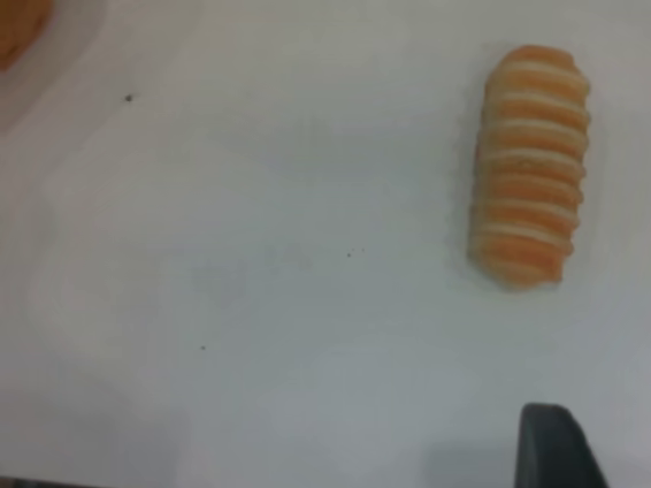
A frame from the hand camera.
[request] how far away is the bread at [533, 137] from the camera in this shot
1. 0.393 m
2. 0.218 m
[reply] 1.
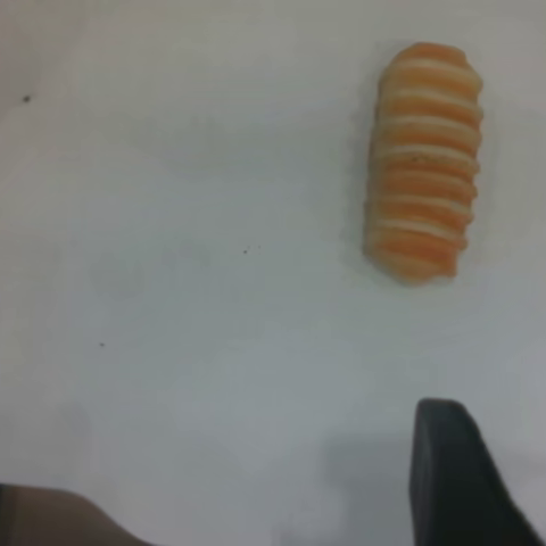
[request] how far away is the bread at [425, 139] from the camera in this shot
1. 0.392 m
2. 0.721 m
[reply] 1.
